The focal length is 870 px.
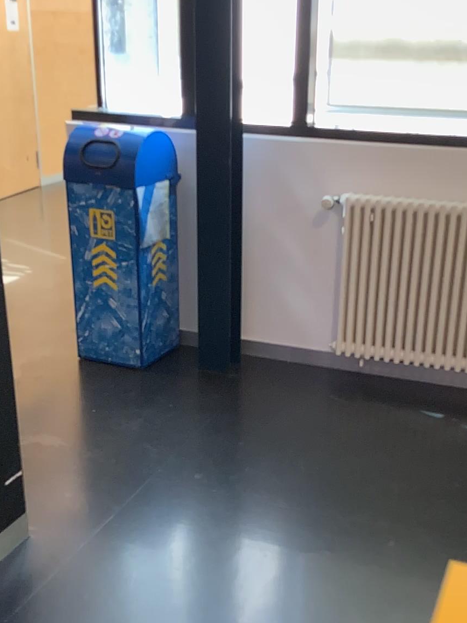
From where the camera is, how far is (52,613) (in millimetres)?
2391

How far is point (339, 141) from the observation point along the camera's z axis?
386 centimetres

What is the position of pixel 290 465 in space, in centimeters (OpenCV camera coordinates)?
(21, 58, 323)

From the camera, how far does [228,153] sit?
3752 mm

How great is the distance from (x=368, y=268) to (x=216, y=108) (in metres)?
0.96

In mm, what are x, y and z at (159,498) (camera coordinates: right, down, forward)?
(-259, 650, 2998)

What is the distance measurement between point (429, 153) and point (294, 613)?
6.99 feet

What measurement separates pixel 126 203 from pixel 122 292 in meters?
0.41

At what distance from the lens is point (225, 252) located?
3.88 meters

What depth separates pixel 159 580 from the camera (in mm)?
2544

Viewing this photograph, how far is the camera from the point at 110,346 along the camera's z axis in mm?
4083

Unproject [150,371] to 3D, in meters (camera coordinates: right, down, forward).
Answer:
(-0.39, 0.28, 4.08)

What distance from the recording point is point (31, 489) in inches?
120

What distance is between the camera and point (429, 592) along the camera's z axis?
2.46 metres

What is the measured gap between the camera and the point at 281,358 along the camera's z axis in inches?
166
